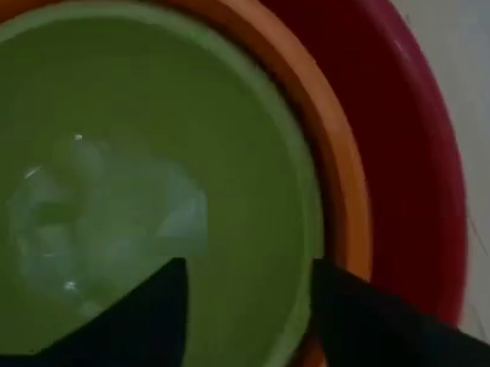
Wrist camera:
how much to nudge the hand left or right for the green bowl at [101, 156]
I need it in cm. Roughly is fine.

Best guess: 6 cm left.

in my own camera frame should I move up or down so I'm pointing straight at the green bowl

Camera frame says up.

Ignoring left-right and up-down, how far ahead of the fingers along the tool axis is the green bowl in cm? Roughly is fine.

Around 9 cm forward.

